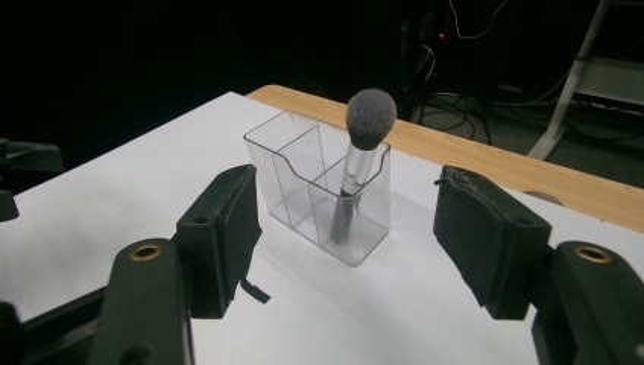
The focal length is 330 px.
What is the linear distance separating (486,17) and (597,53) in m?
0.42

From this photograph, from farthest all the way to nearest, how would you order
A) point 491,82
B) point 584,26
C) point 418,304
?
1. point 491,82
2. point 584,26
3. point 418,304

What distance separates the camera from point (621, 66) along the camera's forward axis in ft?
3.86

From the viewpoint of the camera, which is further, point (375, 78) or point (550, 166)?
point (375, 78)

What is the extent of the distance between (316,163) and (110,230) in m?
0.26

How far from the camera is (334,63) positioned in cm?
157.3

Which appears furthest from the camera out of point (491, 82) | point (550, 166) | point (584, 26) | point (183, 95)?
point (491, 82)

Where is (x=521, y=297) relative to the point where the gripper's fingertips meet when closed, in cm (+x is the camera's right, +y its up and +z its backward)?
(3.6, -1.9, 3.8)

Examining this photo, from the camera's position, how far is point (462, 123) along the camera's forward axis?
5.491ft

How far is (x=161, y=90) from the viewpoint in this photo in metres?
1.04

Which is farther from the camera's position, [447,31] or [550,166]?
[447,31]

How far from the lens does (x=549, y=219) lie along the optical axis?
1.025 feet

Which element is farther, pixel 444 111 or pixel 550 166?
pixel 444 111

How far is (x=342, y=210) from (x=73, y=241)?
32.3cm

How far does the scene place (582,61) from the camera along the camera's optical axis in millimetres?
1225

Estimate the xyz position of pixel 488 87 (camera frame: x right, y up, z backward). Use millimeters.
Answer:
(750, 426, -1475)

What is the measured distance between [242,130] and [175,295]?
49.3 cm

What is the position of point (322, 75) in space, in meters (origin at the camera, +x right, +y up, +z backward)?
(0.007, 0.522, -1.611)

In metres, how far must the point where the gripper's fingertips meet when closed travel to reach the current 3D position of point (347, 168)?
0.14

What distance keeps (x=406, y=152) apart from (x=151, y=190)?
0.34m

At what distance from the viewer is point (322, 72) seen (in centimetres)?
160.9

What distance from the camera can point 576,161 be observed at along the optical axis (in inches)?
53.57

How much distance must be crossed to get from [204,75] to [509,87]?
4.923 feet

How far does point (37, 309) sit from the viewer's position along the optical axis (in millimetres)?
308

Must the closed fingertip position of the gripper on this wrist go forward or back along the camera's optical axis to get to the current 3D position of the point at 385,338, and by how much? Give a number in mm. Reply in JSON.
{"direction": "forward", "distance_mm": 137}

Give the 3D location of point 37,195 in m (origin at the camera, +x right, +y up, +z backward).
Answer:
(-0.392, -0.018, -0.452)

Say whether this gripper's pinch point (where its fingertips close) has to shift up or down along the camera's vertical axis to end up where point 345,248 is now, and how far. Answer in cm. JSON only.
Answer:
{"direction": "down", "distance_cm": 5.2}
